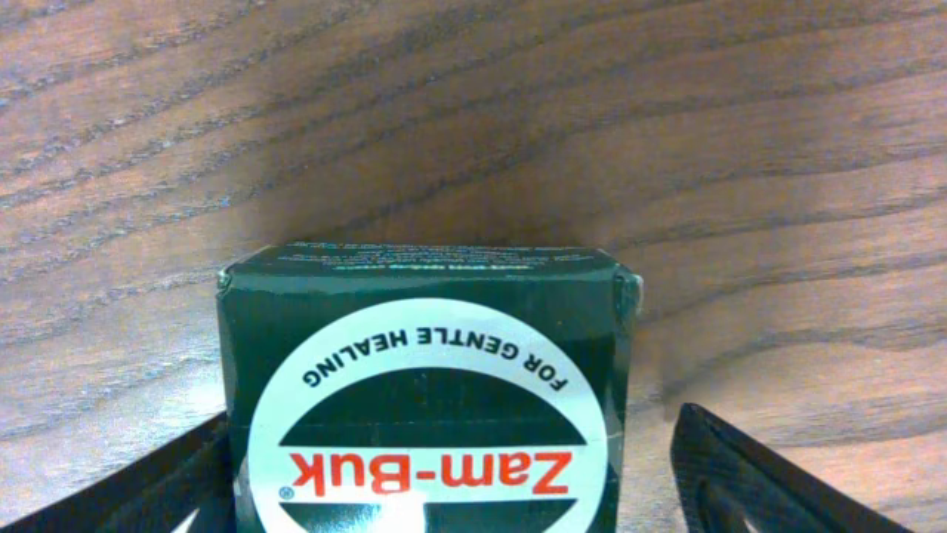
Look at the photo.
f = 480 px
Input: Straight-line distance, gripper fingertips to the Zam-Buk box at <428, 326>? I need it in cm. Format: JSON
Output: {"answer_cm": 4}
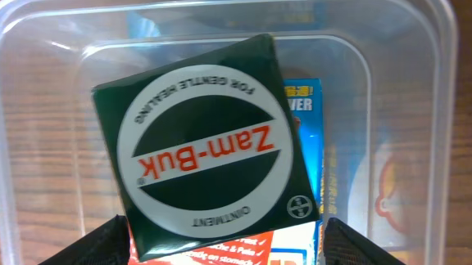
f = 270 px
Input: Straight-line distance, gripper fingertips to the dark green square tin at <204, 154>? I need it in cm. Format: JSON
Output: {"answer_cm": 3}
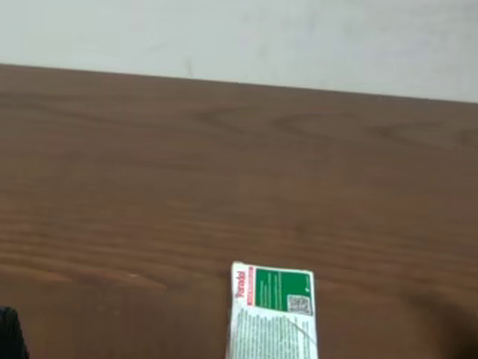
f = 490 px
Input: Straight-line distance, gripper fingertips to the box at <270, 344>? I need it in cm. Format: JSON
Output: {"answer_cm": 17}
